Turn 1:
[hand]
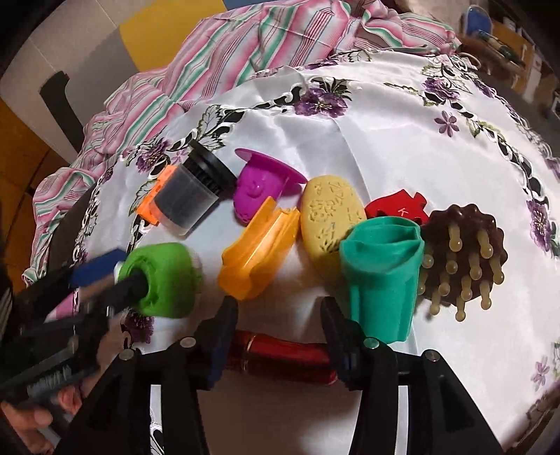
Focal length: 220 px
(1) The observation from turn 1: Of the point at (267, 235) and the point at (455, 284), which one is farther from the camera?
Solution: The point at (267, 235)
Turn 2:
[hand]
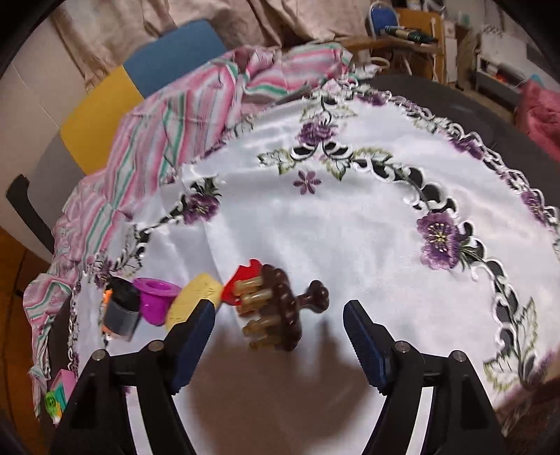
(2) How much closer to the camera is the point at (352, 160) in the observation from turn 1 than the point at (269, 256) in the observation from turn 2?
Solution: 45 mm
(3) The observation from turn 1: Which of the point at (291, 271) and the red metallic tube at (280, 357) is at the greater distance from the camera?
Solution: The point at (291, 271)
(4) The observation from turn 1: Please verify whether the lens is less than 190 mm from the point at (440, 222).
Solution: Yes
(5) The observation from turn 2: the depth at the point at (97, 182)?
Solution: 522 mm
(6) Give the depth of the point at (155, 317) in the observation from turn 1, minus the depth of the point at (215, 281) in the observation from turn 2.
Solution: -43 mm
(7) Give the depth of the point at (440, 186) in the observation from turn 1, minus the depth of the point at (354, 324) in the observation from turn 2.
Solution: 34 mm
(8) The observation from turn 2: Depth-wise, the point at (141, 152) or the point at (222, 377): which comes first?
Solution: The point at (222, 377)
